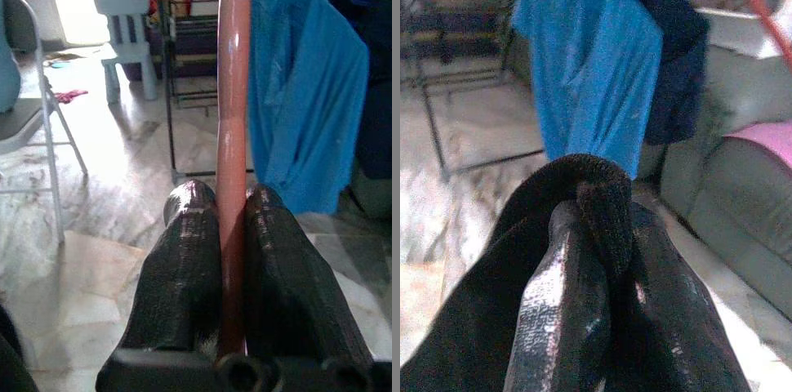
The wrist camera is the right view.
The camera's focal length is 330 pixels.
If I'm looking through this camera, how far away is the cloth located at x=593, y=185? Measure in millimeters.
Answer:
63mm.
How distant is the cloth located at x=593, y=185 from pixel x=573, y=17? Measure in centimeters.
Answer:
86cm.
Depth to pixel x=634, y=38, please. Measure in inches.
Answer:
32in.
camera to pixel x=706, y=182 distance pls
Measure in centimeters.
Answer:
101cm.
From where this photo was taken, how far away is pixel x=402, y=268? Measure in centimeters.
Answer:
91cm.
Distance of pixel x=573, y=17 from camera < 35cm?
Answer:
No.
